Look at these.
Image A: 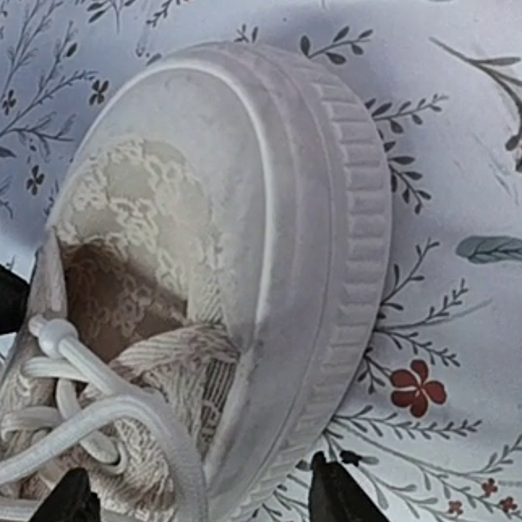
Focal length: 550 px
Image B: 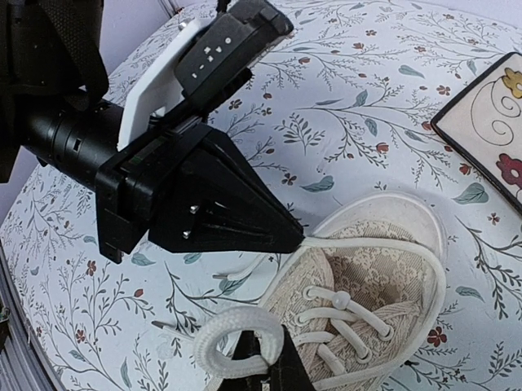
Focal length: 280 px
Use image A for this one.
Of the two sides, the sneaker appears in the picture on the left.
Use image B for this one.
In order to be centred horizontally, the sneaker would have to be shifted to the left.
